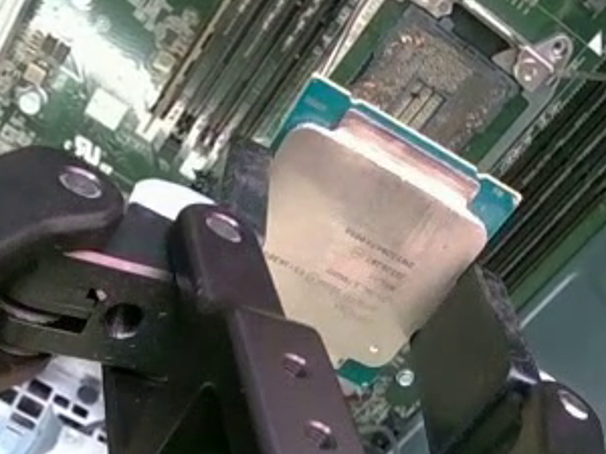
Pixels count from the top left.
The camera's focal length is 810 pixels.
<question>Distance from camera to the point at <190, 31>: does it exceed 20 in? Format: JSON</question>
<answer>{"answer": false}</answer>
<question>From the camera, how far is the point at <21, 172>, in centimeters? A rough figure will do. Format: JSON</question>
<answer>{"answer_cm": 10}</answer>
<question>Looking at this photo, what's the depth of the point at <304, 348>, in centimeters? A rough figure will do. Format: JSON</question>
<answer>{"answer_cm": 9}</answer>
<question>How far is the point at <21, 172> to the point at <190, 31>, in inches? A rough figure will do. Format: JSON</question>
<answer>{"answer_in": 8}</answer>
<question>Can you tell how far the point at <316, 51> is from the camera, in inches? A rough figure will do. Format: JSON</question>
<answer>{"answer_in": 12}</answer>
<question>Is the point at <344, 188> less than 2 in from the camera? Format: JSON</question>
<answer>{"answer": false}</answer>
